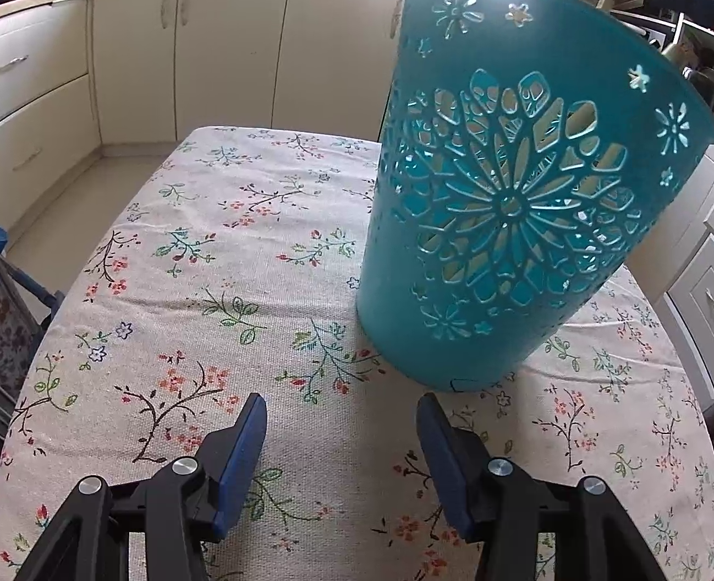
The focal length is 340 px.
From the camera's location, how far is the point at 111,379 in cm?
11.6

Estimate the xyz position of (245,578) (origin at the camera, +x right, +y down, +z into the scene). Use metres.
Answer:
(-0.037, 0.097, 0.079)

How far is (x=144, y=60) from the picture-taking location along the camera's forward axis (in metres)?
0.80

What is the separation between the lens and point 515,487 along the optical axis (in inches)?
2.47

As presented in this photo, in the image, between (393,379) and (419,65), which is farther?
(393,379)

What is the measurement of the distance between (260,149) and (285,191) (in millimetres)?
80

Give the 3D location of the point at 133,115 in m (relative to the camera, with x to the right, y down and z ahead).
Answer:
(-0.822, -0.680, 0.946)

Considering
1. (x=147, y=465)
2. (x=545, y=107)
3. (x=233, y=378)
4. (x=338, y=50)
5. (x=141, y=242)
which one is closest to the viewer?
(x=545, y=107)

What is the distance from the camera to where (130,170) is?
100.9cm

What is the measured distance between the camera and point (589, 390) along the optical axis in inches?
6.83

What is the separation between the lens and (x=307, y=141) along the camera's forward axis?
0.32 meters

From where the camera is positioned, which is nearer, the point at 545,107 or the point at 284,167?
the point at 545,107

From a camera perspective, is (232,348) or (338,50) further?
(338,50)

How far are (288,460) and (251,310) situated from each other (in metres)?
0.08

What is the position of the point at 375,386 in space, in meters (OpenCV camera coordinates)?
(0.009, 0.043, 0.149)

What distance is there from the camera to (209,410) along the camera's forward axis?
0.394ft

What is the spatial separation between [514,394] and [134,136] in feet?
4.71

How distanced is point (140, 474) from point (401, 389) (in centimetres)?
11.9

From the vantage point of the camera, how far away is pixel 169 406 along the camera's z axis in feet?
0.38

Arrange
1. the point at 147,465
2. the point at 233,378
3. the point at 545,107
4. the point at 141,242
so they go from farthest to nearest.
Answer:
the point at 141,242, the point at 233,378, the point at 147,465, the point at 545,107

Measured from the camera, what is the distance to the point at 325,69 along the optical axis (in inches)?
35.85

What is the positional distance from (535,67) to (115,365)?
0.18 metres

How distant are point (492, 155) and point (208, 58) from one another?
1.18 meters
